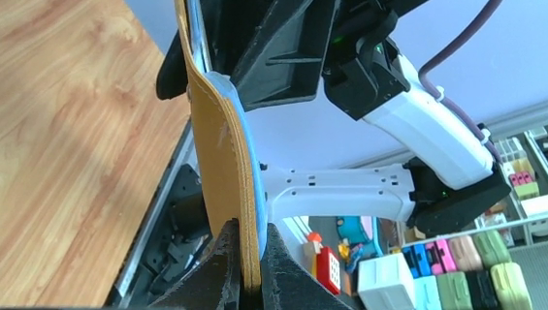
> Which is further off, point (93, 186) or point (55, 234)? Answer in a sentence.
Looking at point (93, 186) and point (55, 234), the one further back is point (93, 186).
> Estimate depth: point (21, 125). No need to be exact. Answer in a sentence.
The estimated depth of point (21, 125) from the camera is 17 inches.
> Next, the distance between point (21, 125) and point (465, 309). No need to be exact. Answer in a sentence.
Going straight from point (21, 125) to point (465, 309) covers 155 inches.
